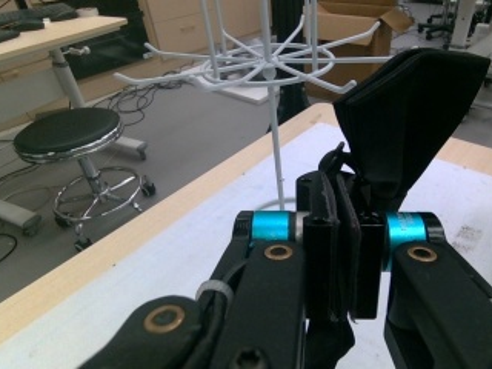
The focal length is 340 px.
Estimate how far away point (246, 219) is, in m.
0.09
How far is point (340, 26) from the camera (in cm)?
182.2
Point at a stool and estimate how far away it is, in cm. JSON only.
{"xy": [73, 132], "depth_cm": 105.2}
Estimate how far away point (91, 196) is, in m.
1.27
